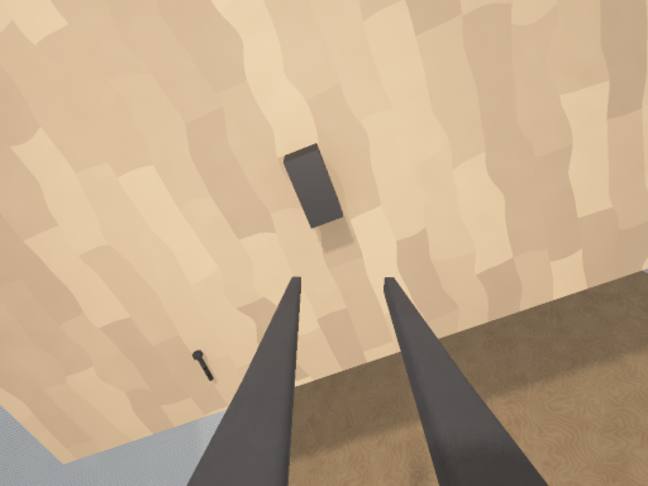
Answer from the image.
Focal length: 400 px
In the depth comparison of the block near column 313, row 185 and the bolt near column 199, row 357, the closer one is the block.
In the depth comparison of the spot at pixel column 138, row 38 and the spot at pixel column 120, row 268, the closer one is the spot at pixel column 138, row 38.
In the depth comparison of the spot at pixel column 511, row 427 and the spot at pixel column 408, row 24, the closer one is the spot at pixel column 408, row 24.
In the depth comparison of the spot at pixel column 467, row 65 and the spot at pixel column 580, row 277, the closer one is the spot at pixel column 467, row 65.
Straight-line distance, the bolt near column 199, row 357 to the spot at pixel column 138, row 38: 8.6 in.
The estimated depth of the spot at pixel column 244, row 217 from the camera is 10.4 in.
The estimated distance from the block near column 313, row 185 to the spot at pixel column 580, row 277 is 8.6 in.
